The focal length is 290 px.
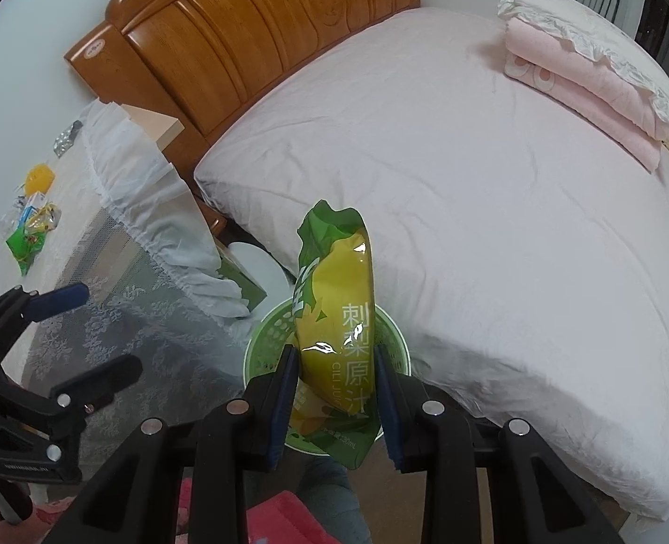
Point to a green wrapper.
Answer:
(23, 247)

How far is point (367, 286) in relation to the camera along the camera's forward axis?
11.3 cm

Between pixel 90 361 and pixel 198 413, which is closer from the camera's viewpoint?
pixel 90 361

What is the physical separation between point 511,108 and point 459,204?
0.42 m

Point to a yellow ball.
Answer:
(39, 179)

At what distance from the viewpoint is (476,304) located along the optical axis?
1.418ft

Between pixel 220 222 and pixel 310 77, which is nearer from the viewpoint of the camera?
pixel 220 222

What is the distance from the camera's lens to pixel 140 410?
44.0cm

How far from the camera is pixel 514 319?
16.12 inches

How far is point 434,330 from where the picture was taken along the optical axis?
0.44 meters

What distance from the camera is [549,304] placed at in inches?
15.99

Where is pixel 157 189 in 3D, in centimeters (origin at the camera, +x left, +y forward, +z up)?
(19.4, 26.5, 9.2)

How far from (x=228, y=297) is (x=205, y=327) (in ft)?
0.24

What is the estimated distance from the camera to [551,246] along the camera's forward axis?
17.51 inches

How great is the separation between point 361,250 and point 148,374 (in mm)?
509

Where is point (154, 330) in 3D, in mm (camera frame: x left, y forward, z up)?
(284, 385, -90)

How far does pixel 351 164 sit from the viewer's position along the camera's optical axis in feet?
1.91

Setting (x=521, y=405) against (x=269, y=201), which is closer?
(x=521, y=405)

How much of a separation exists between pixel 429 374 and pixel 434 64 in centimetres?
89.0
